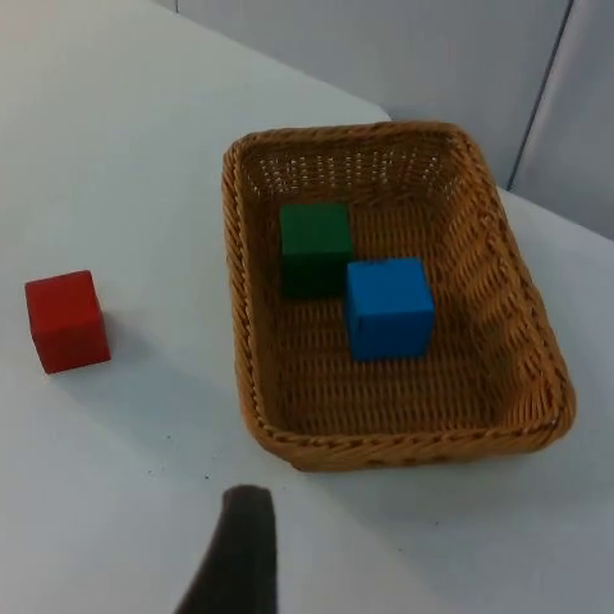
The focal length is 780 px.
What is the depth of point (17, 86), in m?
0.785
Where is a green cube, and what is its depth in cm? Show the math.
Position in the image: (317, 246)
Edges: (316, 203), (318, 297)
Size in the image = √((318 − 316)² + (297 − 203)²) = 94 px
Actual size ≈ 6.9 cm
Distance from the camera = focal length × actual size / size in the image = 780 × 6.9 / 94 = 57.3 cm
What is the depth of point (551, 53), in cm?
59.0
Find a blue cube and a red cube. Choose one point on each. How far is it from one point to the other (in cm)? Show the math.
Blue cube: pixel (388, 299), depth ≈ 51.3 cm
Red cube: pixel (67, 329), depth ≈ 53.3 cm
Difference across the image ≈ 21.6 cm
Depth difference = 53.3 − 51.3 = 2.0 cm
Total distance = √(difference across the image² + depth difference²) = √(21.6² + 2.0²) = 21.7 cm
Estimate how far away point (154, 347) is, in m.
0.579
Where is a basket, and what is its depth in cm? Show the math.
Position in the image: (488, 393)
Edges: (233, 306), (531, 282)
Size in the image = √((531 − 233)² + (306 − 282)²) = 299 px
Actual size ≈ 19.6 cm
Distance from the camera = focal length × actual size / size in the image = 780 × 19.6 / 299 = 51.1 cm
